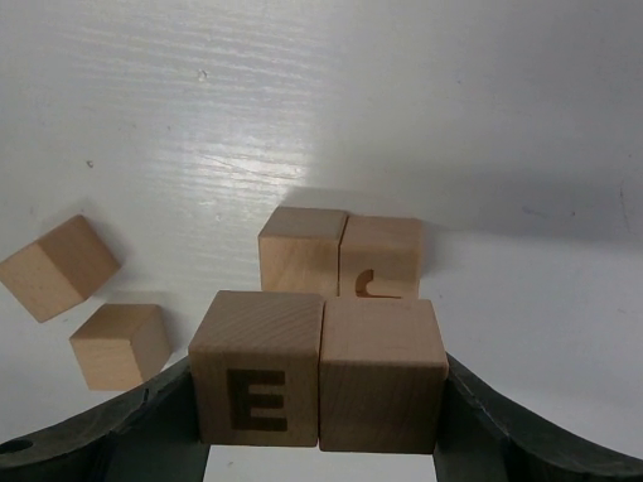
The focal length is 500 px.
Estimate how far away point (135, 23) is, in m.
0.175
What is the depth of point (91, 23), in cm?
17.6
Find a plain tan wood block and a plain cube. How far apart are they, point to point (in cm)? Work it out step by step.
Plain tan wood block: pixel (59, 269), depth ≈ 19.8 cm
Plain cube: pixel (300, 237), depth ≈ 17.9 cm
Offset in the image plane ≈ 9.9 cm
Depth offset = 19.8 − 17.9 = 1.9 cm
Distance = √(offset in the image plane² + depth offset²) = √(9.9² + 1.9²) = 10.1 cm
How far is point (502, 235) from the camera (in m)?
0.199
